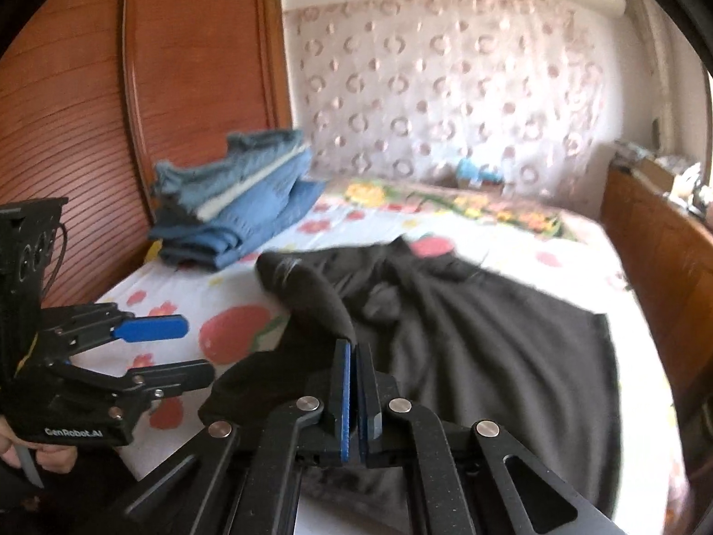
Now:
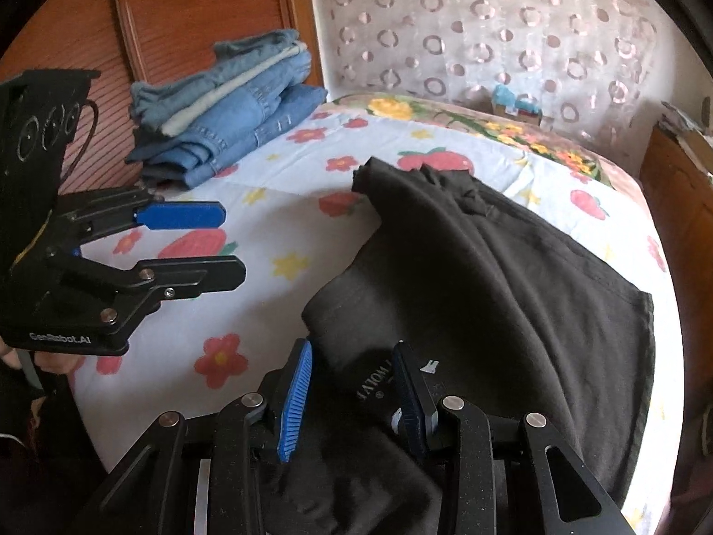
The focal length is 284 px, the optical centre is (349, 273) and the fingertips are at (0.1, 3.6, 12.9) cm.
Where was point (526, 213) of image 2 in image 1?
[500, 278]
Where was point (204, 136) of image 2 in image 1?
[234, 224]
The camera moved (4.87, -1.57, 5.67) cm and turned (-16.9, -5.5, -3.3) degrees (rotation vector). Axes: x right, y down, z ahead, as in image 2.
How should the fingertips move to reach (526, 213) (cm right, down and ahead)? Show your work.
Match in image 1: (500, 278)
Lens distortion: too large to triangulate
Depth ≈ 18.7 cm
Right of the camera ≈ 13.8 cm
Down from the camera ≈ -4.7 cm
Offset = (right, down, depth) - fingertips = (13.8, -4.7, 18.7) - (0.1, 3.6, 12.9) = (13.7, -8.3, 5.8) cm
Would closing now pinch that exact spot? no
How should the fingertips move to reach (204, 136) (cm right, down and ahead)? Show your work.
Match in image 1: (234, 224)
Lens distortion: too large to triangulate
Depth ≈ 23.9 cm
Right of the camera ≈ -15.0 cm
Down from the camera ≈ -14.2 cm
Offset = (right, down, depth) - fingertips = (-15.0, -14.2, 23.9) - (0.1, 3.6, 12.9) = (-15.1, -17.8, 11.0) cm
Would closing now pinch that exact spot? no
